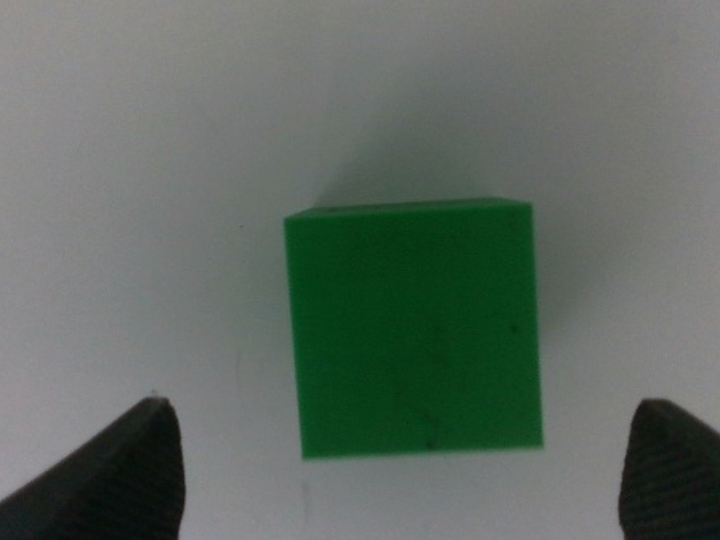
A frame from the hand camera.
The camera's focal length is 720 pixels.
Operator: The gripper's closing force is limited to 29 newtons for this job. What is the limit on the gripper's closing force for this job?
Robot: The closing force is limited to 29 newtons.
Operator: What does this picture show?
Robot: A green cube sits on a plain pale surface, with two dark gripper fingertips at the lower corners of the view.
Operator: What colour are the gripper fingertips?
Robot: Black
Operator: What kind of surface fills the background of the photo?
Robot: It is a plain, smooth-looking, pale grey or white surface.
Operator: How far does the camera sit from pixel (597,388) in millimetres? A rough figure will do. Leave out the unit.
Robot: 194
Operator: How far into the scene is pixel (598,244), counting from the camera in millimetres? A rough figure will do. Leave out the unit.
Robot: 189
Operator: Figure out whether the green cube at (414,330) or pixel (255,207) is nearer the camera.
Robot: green cube at (414,330)
